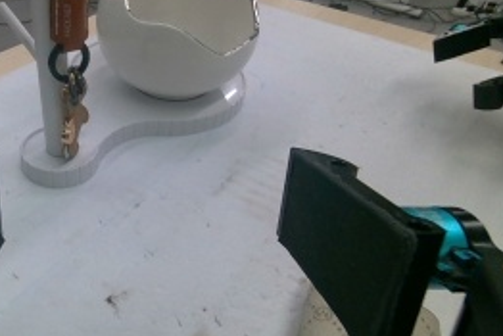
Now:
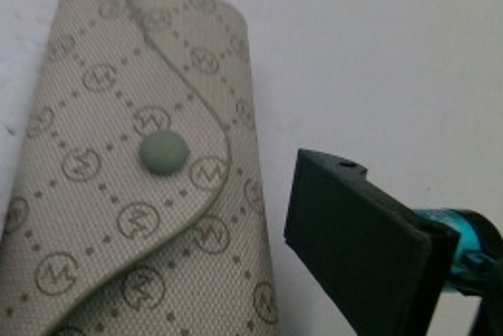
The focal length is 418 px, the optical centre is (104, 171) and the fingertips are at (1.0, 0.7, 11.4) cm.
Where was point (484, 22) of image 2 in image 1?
out of view
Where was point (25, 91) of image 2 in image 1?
[284, 323]
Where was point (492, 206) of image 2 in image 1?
out of view
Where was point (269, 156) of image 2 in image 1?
out of view
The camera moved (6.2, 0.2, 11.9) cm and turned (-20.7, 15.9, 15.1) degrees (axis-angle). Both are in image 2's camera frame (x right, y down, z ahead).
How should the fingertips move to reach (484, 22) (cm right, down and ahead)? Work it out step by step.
Match in image 1: out of view, so can't triangulate
Depth: about 16.8 cm
Right of the camera = (x - centre x) * depth / focal length = (484 - 104) * 16.8 / 418 = 15.3 cm
Down from the camera = (y - centre y) * depth / focal length = (22 - 171) * 16.8 / 418 = -6.0 cm
From the fingertips = (right, down, depth) - fingertips = (15.3, -6.0, 16.8) - (1.0, 0.7, 11.4) = (14.3, -6.7, 5.4) cm
Between the fingers? no
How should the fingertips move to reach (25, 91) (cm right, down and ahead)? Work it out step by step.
Match in image 1: (284, 323)
Lens distortion: small
Without the rotation = (284, 323) rotated by (20.7, -15.9, -15.1) degrees = (164, 130)
Parallax in x = 164 - 25 = 139 px
Pixels from centre = 164 - 104 = 60 px
Depth = (focal length * move right - pixels from centre * move ahead) / parallax = (418 * 6.2 - 60 * 11.9) / 139 = (2591.6 - 714) / 139 = 1877.6 / 139 = 13.5 cm
Right of the camera = (x - centre x) * depth / focal length = (25 - 104) * 13.5 / 418 = -2.6 cm
Down from the camera = (y - centre y) * depth / focal length = (91 - 171) * 13.5 / 418 = -2.6 cm
From the fingertips = (right, down, depth) - fingertips = (-2.6, -2.6, 13.5) - (1.0, 0.7, 11.4) = (-3.6, -3.3, 2.1) cm
Between the fingers? no
